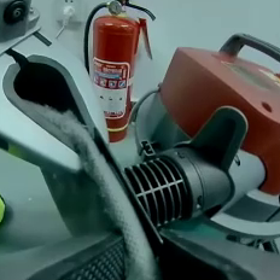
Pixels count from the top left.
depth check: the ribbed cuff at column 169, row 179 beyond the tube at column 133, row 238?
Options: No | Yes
Yes
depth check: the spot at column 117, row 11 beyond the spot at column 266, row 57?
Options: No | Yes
No
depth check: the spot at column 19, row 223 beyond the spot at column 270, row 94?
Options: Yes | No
Yes
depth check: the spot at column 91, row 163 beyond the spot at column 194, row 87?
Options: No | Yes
No
